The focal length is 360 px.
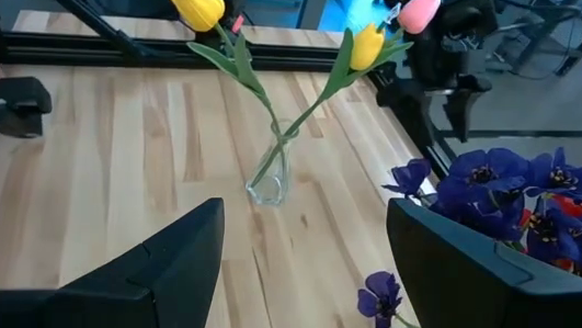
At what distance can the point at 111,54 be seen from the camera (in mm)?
639

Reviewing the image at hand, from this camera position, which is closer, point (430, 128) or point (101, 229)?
point (101, 229)

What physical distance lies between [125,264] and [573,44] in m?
4.059

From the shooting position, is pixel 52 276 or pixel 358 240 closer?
pixel 52 276

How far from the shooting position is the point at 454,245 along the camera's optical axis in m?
0.077

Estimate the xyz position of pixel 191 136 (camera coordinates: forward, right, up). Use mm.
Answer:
(571, -161, 45)

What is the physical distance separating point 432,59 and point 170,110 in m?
0.424

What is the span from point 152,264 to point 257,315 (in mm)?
381

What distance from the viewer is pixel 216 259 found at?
9.4cm

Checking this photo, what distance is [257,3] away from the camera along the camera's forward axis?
2.698 meters

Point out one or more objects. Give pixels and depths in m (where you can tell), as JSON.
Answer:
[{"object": "clear glass vase", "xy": [269, 181]}, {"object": "pink tulip", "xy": [421, 8], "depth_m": 0.370}]

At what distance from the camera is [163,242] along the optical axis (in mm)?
75

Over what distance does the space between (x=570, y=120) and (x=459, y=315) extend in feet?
10.935

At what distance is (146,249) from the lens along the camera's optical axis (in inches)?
2.80

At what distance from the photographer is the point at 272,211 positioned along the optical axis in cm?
51.4

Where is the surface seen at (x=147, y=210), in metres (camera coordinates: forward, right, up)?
(0.467, -0.190, -0.061)

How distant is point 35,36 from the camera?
61.4 centimetres

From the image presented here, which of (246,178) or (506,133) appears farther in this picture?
(506,133)
